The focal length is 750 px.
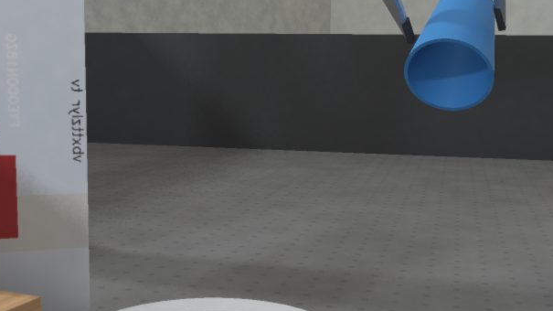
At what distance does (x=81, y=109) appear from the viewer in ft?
1.041

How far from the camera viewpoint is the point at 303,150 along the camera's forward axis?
4.587 ft

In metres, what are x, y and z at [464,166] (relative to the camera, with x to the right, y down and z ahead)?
(0.305, 0.017, 1.211)

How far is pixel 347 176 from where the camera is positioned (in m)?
1.084

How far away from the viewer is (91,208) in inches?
32.32

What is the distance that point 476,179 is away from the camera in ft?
3.487

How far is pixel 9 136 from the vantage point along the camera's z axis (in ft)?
1.017

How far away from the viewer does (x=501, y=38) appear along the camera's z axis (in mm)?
1293

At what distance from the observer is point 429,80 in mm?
648

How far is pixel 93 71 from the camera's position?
4.854 ft
